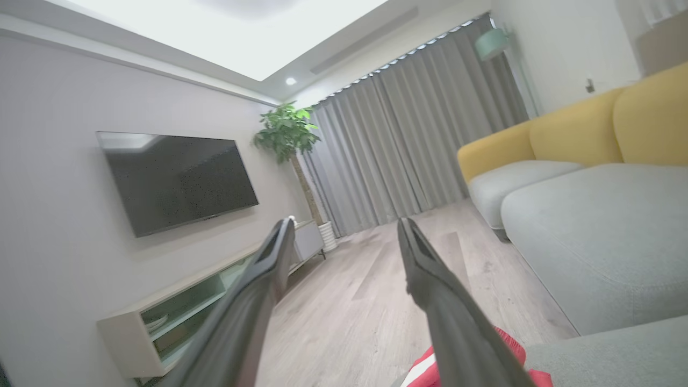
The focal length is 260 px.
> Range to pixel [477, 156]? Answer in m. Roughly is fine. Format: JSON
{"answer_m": 2.6}
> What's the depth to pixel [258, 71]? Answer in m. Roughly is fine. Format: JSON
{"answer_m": 3.1}
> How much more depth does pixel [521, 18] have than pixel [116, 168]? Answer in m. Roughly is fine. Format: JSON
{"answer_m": 0.7}
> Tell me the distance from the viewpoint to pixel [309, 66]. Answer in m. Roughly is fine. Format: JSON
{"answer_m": 3.4}
